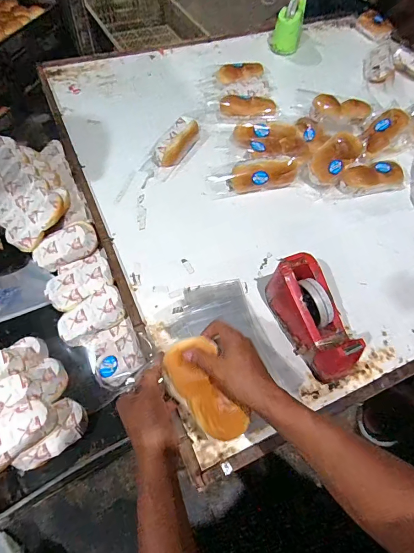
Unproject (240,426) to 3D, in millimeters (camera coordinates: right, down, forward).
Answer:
(43, 195, 455)

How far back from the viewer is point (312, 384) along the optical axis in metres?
0.592

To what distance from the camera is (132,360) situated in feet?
2.193

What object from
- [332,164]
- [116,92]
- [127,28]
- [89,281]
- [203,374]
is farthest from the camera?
[127,28]

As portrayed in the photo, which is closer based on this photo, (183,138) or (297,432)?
(297,432)

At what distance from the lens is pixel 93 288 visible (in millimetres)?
699

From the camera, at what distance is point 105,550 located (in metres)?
0.693

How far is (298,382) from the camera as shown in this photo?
1.949ft

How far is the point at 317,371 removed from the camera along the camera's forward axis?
58.6 centimetres

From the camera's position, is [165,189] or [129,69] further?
[129,69]

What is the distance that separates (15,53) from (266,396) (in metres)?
1.449

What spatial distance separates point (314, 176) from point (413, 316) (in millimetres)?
380

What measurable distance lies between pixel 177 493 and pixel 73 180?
0.776m

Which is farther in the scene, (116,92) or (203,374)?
(116,92)

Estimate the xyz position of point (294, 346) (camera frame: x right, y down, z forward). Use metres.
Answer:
(0.157, 0.125, 0.626)

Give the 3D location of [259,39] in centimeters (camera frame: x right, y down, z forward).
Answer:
(19.0, -85.0, 125.5)

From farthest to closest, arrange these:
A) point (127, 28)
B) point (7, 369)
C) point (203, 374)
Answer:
point (127, 28)
point (7, 369)
point (203, 374)

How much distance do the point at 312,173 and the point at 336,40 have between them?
0.747 m

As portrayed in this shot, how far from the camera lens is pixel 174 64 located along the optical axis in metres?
1.116

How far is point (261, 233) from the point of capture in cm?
77.3

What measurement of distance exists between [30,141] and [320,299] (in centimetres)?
129.7

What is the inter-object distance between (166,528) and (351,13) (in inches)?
68.68

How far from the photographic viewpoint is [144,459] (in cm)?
38.4
